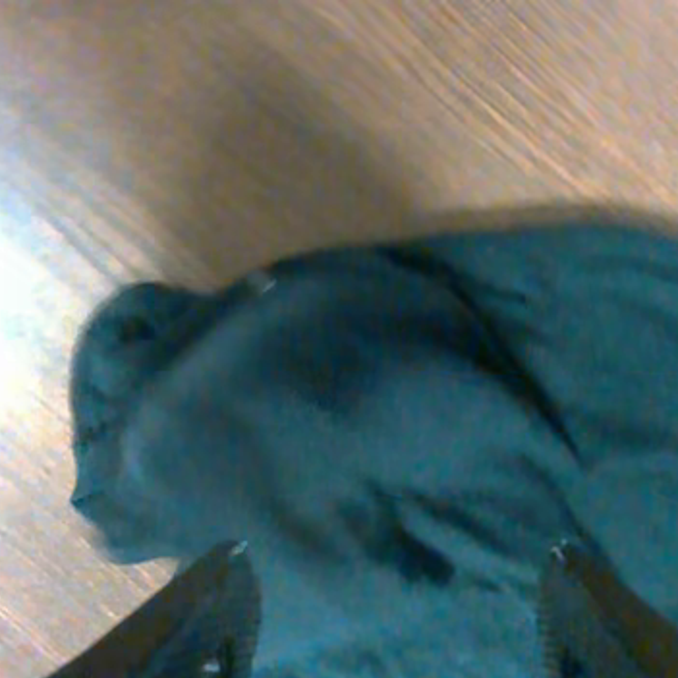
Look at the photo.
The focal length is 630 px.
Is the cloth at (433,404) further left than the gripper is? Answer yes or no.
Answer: no
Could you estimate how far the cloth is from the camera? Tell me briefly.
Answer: I'd say 11.7 inches.
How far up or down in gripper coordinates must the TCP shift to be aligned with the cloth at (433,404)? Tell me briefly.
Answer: It's 3.1 inches down.
